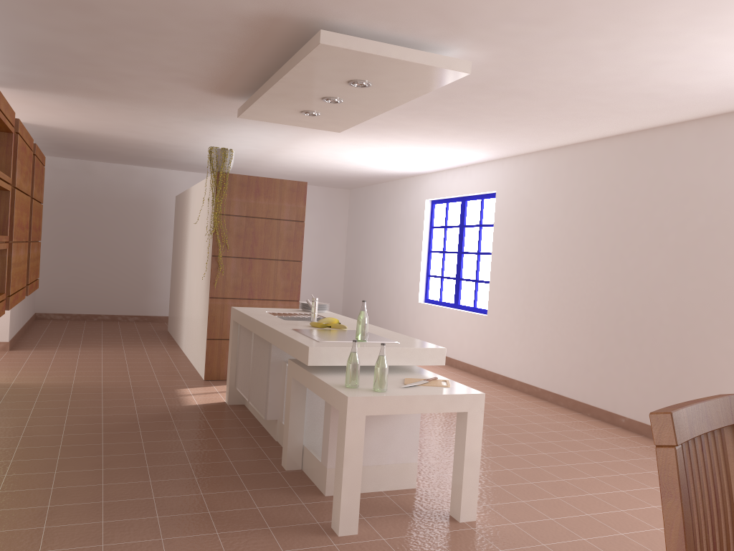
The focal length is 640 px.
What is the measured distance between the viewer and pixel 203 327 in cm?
633

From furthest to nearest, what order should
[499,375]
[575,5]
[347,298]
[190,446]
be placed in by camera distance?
[347,298], [499,375], [190,446], [575,5]

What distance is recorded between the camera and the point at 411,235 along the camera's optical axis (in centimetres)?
920

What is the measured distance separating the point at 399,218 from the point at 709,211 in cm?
532

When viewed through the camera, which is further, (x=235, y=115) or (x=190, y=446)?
(x=235, y=115)

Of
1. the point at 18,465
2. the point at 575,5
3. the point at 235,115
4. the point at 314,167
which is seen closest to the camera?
the point at 575,5

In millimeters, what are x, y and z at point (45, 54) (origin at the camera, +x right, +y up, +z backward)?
(-2157, 1484, -4265)

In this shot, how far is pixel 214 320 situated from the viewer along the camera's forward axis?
20.0 feet

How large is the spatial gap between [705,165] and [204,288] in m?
4.57

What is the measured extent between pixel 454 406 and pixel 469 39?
1952 millimetres

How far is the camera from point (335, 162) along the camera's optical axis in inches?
328

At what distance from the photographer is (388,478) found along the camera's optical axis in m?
3.53

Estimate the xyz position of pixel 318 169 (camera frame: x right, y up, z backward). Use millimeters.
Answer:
(-696, 1521, -9145)

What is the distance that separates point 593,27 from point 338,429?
2.33 meters

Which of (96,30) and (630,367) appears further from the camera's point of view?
(630,367)

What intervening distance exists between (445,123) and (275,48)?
2.14m

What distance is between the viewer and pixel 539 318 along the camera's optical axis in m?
6.43

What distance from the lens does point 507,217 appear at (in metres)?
7.02

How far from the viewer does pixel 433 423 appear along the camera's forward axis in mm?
5065

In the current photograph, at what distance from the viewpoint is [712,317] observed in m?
4.63

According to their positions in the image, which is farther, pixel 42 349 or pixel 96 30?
pixel 42 349

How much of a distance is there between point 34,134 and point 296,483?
6.22m

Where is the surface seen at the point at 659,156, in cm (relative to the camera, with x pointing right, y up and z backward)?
(237, 96, -514)
